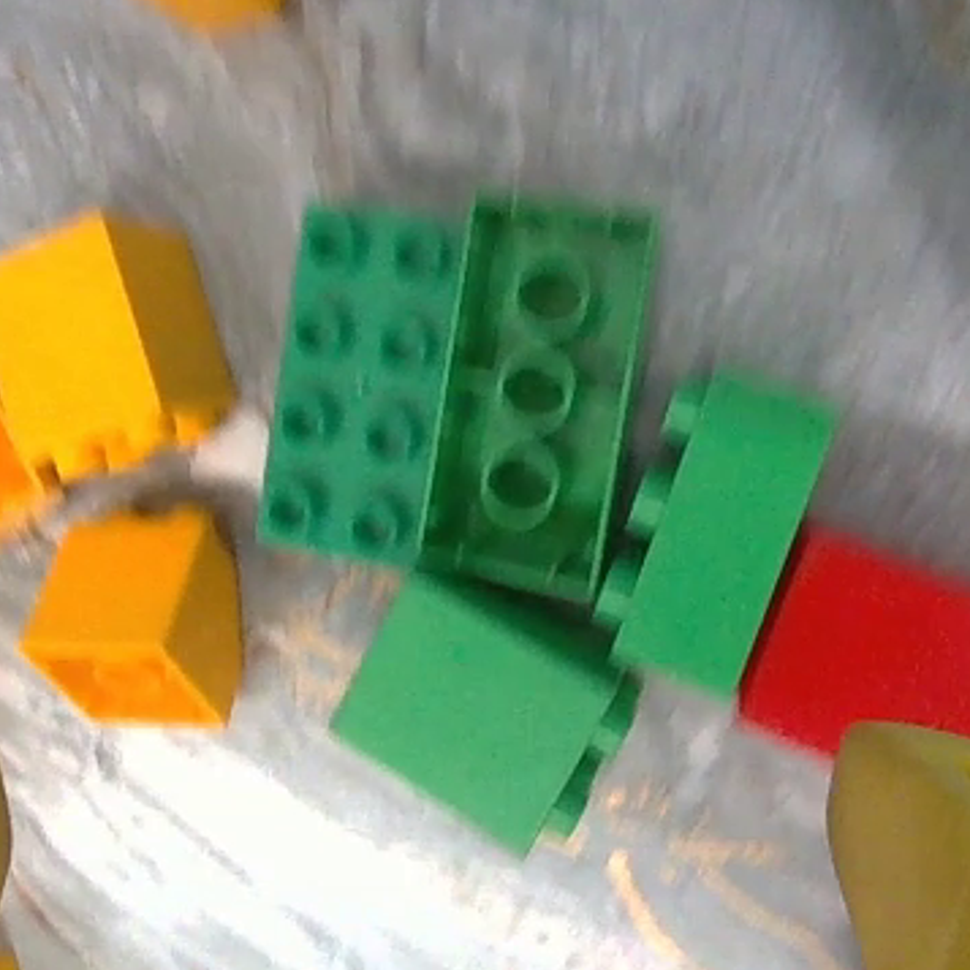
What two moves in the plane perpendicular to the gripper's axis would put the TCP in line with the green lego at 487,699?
12 mm right and 47 mm down
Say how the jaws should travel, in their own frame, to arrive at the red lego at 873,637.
67 mm right, 28 mm down and 54 mm forward
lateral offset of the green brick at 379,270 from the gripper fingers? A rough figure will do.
6 mm left
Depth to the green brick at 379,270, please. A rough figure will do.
188 mm
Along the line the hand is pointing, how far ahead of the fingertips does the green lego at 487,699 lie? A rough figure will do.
63 mm
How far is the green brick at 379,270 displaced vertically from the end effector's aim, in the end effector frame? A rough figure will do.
9 mm up
